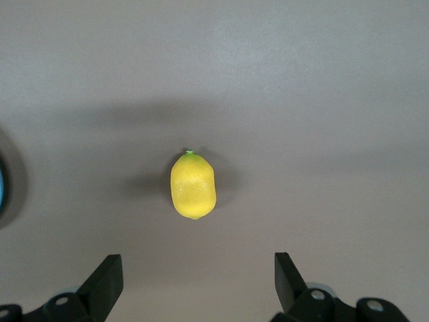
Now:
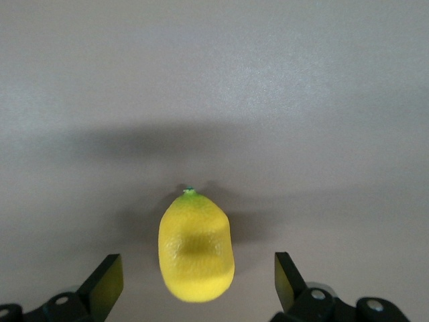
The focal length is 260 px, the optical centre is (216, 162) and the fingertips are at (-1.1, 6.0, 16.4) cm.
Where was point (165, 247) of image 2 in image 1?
[175, 183]
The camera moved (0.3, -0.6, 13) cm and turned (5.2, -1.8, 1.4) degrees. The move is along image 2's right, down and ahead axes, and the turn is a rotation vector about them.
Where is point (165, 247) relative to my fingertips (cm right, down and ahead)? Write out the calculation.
Same point in image 1: (175, 183)
Lens distortion: small
Corrected for the turn = (175, 183) rotated by (-5.2, 1.8, -1.4) degrees = (184, 208)
Disparity in y = 208 − 247 = -39 px
Pixels from centre = 208 − 162 = 46 px
Depth = (focal length × move down − pixels from centre × move ahead) ÷ disparity = (260 × (-0.6) − 46 × 13) ÷ (-39) = (-156 − 598) ÷ (-39) = -754 ÷ (-39) = 19.3 cm
Right of the camera = (x − centre x) × depth ÷ focal length = (165 − 216) × 19.3 ÷ 260 = -3.8 cm
Down from the camera = (y − centre y) × depth ÷ focal length = (247 − 162) × 19.3 ÷ 260 = 6.3 cm
Offset = (right, down, depth) − fingertips = (-3.8, 6.3, 19.3) − (-1.1, 6.0, 16.4) = (-2.7, 0.3, 2.9) cm
Between the fingers? no
